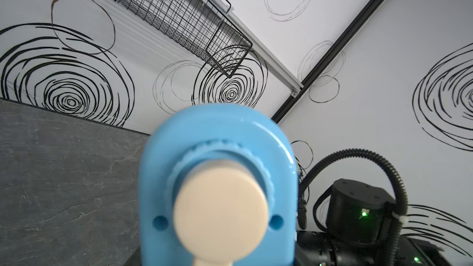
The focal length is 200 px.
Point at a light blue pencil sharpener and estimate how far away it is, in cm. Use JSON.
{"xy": [218, 175], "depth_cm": 5.8}
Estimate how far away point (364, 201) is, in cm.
22.2
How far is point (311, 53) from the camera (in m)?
0.800
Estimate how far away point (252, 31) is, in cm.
61.7
